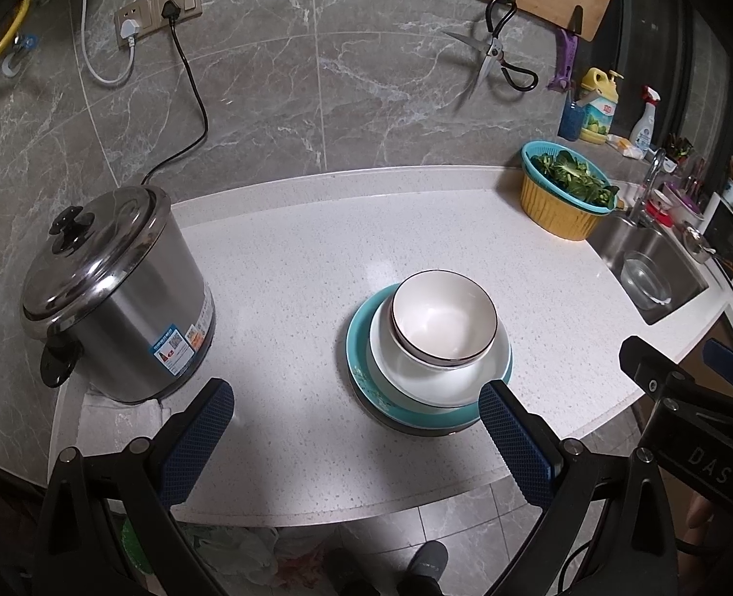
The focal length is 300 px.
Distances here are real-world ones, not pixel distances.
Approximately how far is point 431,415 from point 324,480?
5.50 inches

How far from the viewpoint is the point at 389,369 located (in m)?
0.296

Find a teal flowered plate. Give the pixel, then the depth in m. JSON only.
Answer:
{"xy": [360, 355], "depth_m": 0.332}

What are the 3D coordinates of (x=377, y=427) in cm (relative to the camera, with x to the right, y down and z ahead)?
(1.4, 15.2, 32.8)

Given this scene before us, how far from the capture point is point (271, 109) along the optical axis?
0.455m

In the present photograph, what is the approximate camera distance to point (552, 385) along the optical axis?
1.157 ft

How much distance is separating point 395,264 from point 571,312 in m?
0.330

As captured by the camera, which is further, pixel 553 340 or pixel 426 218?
pixel 426 218

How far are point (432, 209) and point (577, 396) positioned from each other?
1.509ft

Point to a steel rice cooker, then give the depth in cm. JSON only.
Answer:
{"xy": [109, 297], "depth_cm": 20.5}

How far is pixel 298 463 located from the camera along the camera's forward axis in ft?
0.974

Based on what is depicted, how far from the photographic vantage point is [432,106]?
1.667 ft

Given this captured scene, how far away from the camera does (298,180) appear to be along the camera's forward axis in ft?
1.897

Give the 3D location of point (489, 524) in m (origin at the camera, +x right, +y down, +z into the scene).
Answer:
(0.493, 0.886, 0.848)

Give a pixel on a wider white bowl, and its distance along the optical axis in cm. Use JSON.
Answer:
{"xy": [450, 382], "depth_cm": 30.0}

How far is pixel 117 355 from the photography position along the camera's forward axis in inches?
9.42

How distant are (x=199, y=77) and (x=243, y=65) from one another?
8.5cm

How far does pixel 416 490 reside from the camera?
0.910 ft

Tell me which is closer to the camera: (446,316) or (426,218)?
(446,316)

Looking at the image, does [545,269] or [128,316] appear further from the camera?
[545,269]
